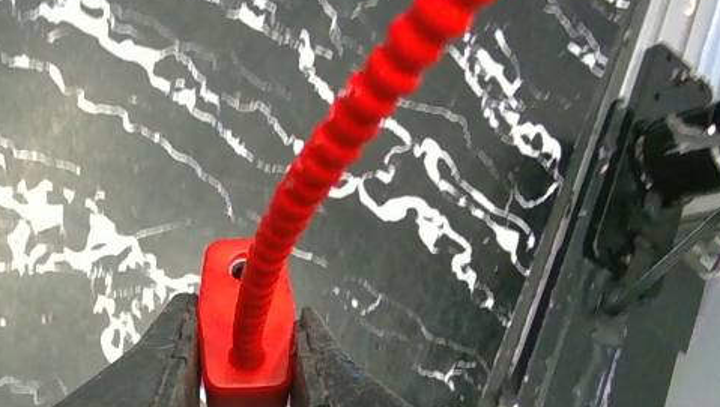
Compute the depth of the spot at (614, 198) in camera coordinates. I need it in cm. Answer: 48.5 cm
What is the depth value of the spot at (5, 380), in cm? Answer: 26.6 cm
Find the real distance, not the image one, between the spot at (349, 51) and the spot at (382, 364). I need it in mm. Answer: 188 mm
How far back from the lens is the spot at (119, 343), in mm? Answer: 297 mm
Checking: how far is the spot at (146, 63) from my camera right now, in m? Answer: 0.333 m
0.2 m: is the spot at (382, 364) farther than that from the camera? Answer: yep
